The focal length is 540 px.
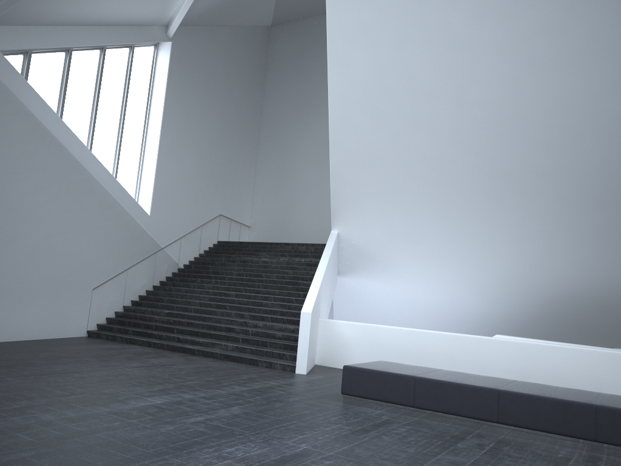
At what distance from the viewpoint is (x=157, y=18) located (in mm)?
16296

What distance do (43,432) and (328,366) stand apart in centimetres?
804

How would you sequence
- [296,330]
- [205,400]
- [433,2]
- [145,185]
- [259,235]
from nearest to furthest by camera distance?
[205,400] < [433,2] < [296,330] < [145,185] < [259,235]

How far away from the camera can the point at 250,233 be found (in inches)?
1000

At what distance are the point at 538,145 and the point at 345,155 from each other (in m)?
5.07

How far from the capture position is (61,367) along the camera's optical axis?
915cm

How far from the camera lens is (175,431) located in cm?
575

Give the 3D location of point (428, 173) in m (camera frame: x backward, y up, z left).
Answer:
(-13.17, 1.45, -2.89)

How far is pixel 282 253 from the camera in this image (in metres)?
19.1

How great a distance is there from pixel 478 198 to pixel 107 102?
35.4ft

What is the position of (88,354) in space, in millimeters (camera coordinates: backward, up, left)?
(-11084, -2494, 4581)

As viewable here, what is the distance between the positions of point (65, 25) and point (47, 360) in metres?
8.18

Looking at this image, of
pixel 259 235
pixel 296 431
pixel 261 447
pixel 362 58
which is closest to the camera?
pixel 261 447

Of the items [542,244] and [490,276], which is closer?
[542,244]

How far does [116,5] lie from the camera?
13596mm

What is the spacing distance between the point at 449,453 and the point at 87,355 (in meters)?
7.87

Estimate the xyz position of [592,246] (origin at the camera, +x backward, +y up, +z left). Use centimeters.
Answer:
(-1187, -30, -622)

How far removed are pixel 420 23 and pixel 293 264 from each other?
935 cm

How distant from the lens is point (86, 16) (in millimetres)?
13245

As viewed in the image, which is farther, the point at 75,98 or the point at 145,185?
the point at 145,185

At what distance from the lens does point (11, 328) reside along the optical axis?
473 inches

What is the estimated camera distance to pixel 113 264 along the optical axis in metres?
15.4

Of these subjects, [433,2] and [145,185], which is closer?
[433,2]
